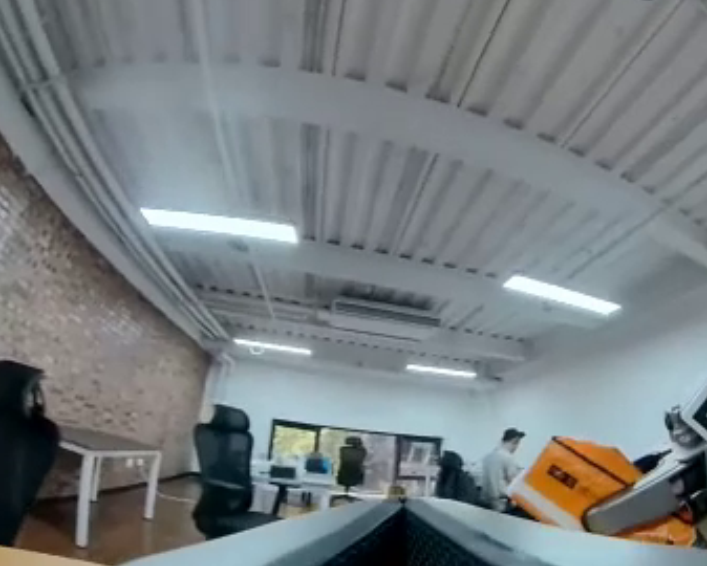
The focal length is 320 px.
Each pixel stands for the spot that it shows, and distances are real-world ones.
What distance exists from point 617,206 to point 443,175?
1.241m

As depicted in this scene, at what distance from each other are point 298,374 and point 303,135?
4068 millimetres

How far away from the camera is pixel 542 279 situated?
2148 millimetres

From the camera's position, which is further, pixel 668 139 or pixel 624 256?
pixel 624 256

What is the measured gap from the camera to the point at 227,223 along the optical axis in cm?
212.3

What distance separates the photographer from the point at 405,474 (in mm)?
5384

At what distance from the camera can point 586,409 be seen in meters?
3.120

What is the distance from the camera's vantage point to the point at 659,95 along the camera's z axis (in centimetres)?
122.4

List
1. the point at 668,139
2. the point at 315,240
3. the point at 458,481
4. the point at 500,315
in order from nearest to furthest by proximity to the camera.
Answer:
the point at 668,139, the point at 458,481, the point at 315,240, the point at 500,315

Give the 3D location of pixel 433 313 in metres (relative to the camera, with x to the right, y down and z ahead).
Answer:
(1.106, 0.414, 4.315)

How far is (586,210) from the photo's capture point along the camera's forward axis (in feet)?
7.090

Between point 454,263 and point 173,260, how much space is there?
346.9 cm

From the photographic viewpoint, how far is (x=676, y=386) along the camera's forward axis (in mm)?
1990

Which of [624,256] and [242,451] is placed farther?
[624,256]

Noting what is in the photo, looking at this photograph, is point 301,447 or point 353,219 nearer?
point 353,219

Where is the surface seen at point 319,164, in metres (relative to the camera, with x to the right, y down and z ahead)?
(-0.261, -0.888, 2.377)

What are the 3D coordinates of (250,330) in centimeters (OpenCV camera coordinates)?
(-172.2, 75.7, 523.6)

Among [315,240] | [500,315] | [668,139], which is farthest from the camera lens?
[500,315]

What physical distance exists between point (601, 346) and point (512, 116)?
3099mm

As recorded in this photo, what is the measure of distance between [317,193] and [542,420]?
4.325 meters

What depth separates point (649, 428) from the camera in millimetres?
2155

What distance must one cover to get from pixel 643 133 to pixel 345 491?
20.222ft

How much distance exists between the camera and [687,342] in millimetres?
1988
